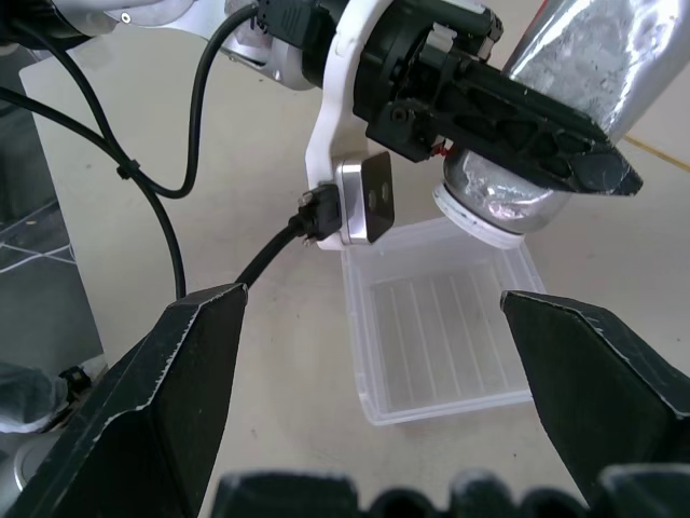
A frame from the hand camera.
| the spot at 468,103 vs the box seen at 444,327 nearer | spot at 468,103 |
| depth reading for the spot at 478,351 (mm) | 249 |
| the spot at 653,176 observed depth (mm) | 281 |
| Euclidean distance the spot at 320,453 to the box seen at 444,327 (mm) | 103 |
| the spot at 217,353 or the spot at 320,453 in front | spot at 217,353 |
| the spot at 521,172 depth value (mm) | 147 |
